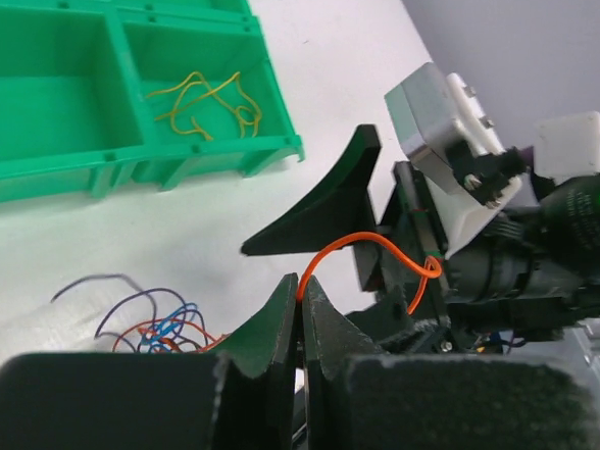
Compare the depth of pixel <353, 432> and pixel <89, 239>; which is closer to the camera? pixel <353, 432>
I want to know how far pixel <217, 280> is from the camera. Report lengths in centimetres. 36.7 cm
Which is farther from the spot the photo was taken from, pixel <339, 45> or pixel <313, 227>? pixel <339, 45>
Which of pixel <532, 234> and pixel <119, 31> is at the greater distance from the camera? pixel <119, 31>
